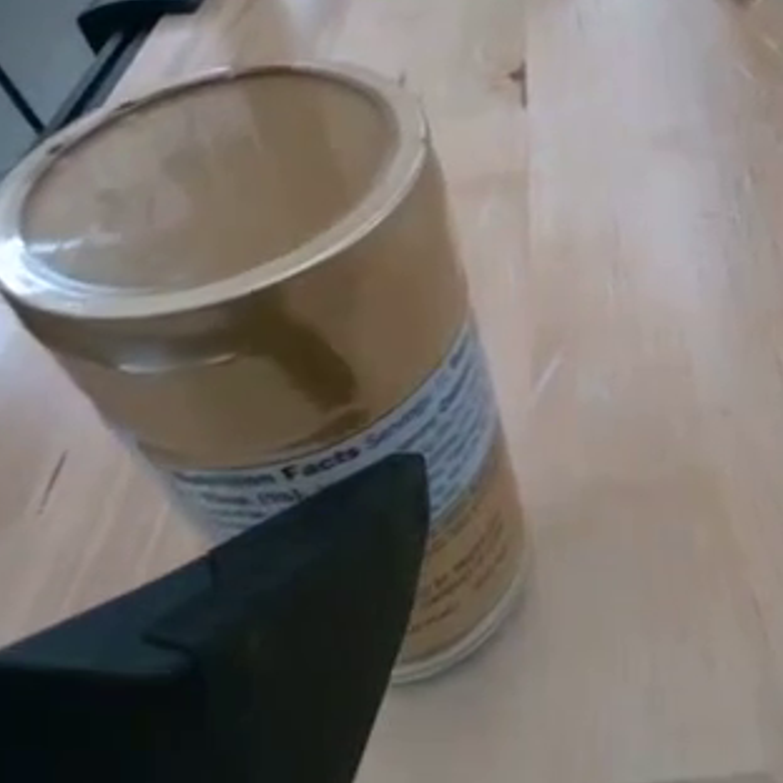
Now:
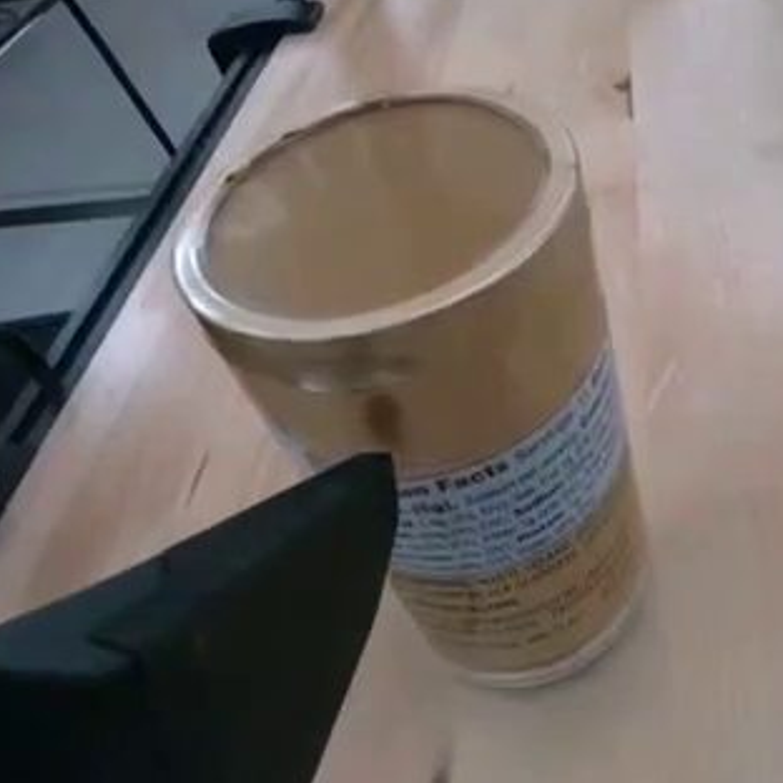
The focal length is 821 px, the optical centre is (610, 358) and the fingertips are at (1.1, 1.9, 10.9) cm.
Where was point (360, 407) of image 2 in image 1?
[192, 389]
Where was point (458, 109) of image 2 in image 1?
[307, 81]
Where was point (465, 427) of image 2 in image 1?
[312, 411]
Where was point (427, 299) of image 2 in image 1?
[262, 272]
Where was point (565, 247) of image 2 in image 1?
[412, 219]
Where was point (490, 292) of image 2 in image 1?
[328, 264]
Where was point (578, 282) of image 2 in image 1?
[428, 257]
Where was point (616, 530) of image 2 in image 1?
[487, 520]
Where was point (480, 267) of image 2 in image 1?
[319, 239]
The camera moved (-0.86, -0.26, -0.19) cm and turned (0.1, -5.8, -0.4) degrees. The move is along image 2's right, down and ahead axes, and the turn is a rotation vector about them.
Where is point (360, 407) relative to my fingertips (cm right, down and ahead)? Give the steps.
Match in image 1: (192, 389)
Lens distortion: small
With the camera's turn undone = (192, 389) rotated by (-0.1, 5.8, 0.4) degrees = (292, 387)
Parallax in x = 292 - 360 = -68 px
Pixels from centre = 292 - 610 = -318 px
Depth = (focal length * move right - pixels from centre * move ahead) / parallax = (821 * (-0.86) - (-318) * (-0.19)) / (-68) = (-706.06 - 60.42) / (-68) = -766.48 / (-68) = 11.3 cm
Right of the camera = (x - centre x) * depth / focal length = (360 - 610) * 11.3 / 821 = -3.4 cm
Down from the camera = (y - centre y) * depth / focal length = (407 - 358) * 11.3 / 821 = 0.7 cm
Offset = (right, down, depth) - fingertips = (-3.4, 0.7, 11.3) - (1.1, 1.9, 10.9) = (-4.5, -1.2, 0.4) cm
Between the fingers? maybe
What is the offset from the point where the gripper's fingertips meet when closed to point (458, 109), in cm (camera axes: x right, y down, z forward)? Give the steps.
Match in image 1: (307, 81)
Lens distortion: small
With the camera's turn undone = (307, 81) rotated by (-0.1, 5.8, 0.4) degrees = (400, 89)
Parallax in x = 400 - 458 = -58 px
Pixels from centre = 400 - 610 = -210 px
Depth = (focal length * move right - pixels from centre * move ahead) / parallax = (821 * (-0.86) - (-210) * (-0.19)) / (-58) = (-706.06 - 39.9) / (-58) = -745.96 / (-58) = 12.9 cm
Right of the camera = (x - centre x) * depth / focal length = (458 - 610) * 12.9 / 821 = -2.4 cm
Down from the camera = (y - centre y) * depth / focal length = (109 - 358) * 12.9 / 821 = -3.9 cm
Offset = (right, down, depth) - fingertips = (-2.4, -3.9, 12.9) - (1.1, 1.9, 10.9) = (-3.5, -5.8, 2.0) cm
Between the fingers? no
